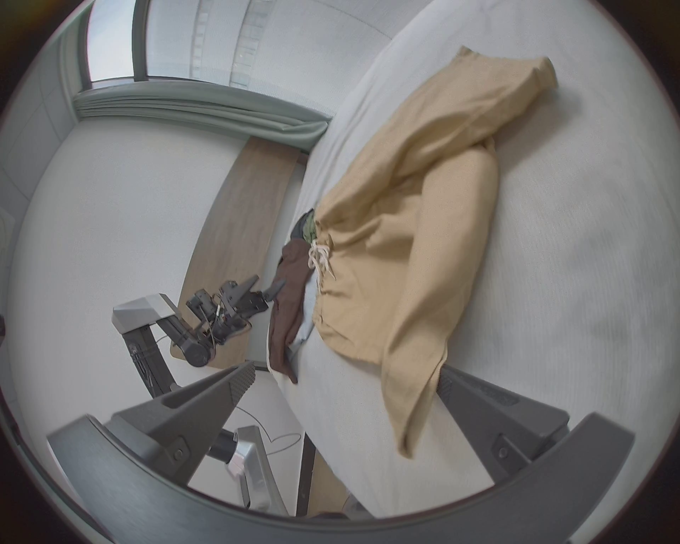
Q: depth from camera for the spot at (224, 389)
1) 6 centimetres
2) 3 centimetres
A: 1
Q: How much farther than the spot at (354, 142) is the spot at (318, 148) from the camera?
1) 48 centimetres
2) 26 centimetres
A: 1
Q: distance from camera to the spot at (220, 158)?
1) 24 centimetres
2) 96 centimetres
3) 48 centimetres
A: 2
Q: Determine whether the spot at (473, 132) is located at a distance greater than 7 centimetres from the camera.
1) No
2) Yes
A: 2
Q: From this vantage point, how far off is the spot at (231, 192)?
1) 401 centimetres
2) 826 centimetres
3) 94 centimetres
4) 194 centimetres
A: 3
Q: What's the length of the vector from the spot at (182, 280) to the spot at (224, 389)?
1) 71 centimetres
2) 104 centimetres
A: 2
